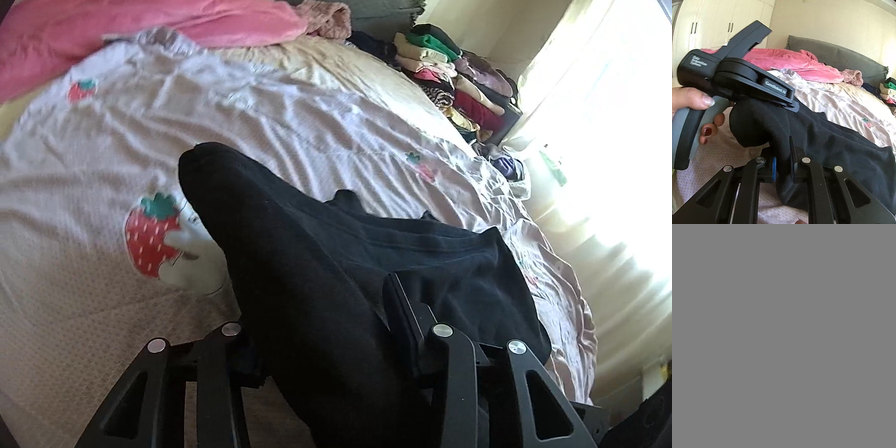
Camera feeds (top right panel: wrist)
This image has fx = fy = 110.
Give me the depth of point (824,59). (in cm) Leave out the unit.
171.2
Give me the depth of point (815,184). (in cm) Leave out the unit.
5.0
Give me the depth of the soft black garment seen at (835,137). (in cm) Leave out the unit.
19.9
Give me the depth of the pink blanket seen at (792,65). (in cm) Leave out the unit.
78.1
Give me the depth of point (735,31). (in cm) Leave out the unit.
154.6
